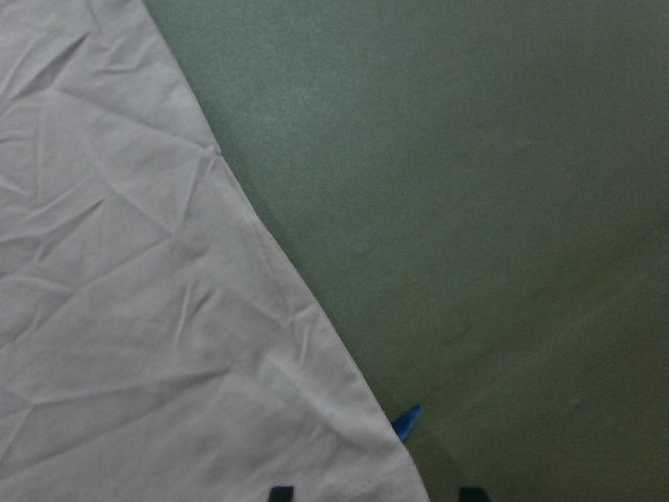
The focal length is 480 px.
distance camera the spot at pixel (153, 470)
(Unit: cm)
16
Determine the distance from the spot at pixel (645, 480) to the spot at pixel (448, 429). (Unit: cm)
6
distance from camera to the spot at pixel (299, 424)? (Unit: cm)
16
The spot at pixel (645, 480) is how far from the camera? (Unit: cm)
15
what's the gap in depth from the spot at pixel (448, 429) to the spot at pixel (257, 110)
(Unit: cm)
3
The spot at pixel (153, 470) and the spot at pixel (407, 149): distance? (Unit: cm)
14
